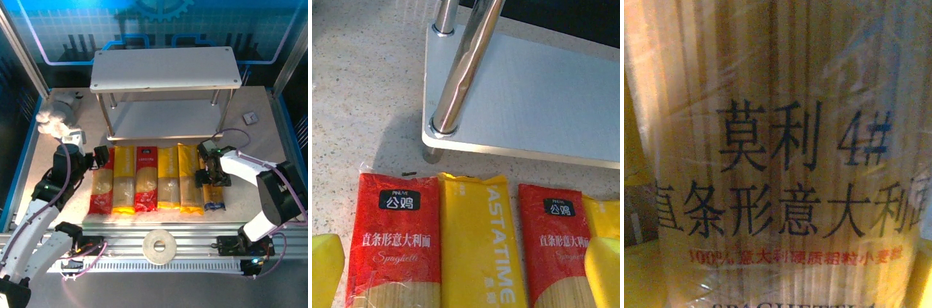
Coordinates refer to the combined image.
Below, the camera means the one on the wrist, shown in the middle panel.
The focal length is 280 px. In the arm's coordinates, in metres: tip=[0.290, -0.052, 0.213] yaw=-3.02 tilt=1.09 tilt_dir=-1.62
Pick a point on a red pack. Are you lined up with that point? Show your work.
Red pack: at (398, 250)
Spot straight below the gripper: (399, 302)
Error right in the image: about -0.006 m
Error up in the image: about 0.041 m
Image right, in the arm's axes = (cos(yaw), sin(yaw)) = (cos(-3.02), sin(-3.02)) = (-0.993, -0.121)
Image up, in the arm's axes = (-sin(yaw), cos(yaw)) = (0.121, -0.993)
Move = error right * image right + error up * image up = -0.006 * (-0.993, -0.121) + 0.041 * (0.121, -0.993) = (0.011, -0.040) m
Goal = tip + move = (0.290, -0.052) + (0.011, -0.040) = (0.301, -0.092) m
Distance to move = sqrt(0.011^2 + (-0.040)^2) = 0.041 m
Lined up (within 0.02 m)? 0.041 >= 0.02, so no
